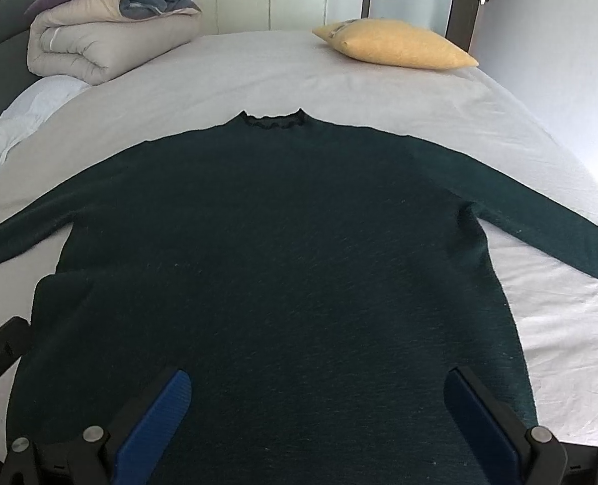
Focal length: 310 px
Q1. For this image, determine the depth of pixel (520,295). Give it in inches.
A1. 9.4

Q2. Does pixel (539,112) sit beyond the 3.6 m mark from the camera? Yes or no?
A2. No.

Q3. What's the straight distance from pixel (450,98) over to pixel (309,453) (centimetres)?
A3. 78.5

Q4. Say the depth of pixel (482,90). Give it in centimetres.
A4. 70.1

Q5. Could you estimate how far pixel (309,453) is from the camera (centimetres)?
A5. 16.2

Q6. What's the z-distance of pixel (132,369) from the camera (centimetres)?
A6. 21.7

